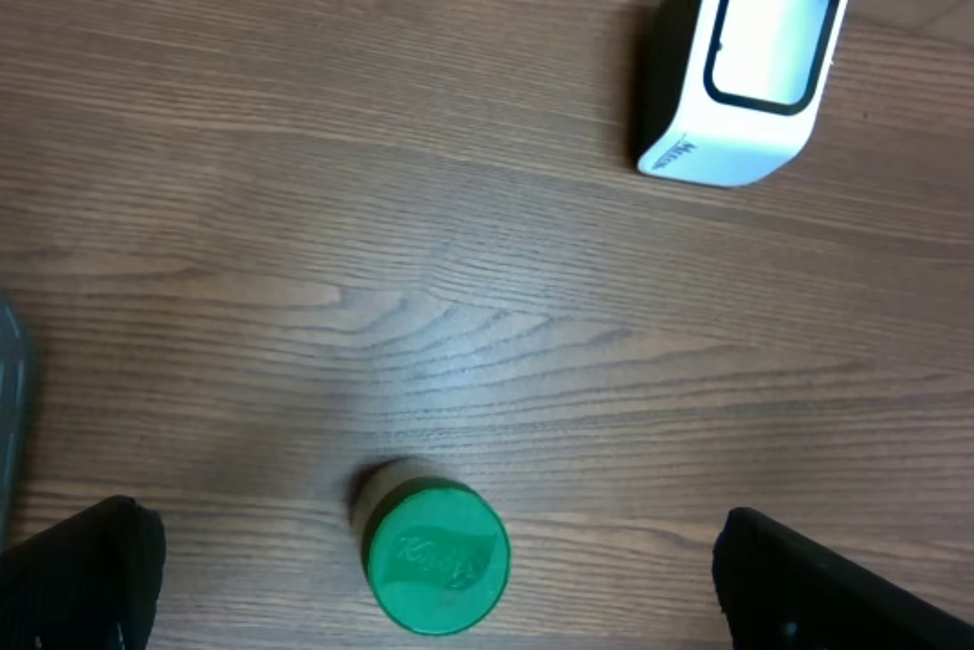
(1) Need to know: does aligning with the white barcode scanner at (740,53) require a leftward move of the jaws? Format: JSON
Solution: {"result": false}
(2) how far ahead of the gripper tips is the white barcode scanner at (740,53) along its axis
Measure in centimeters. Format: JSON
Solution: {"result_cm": 28.9}
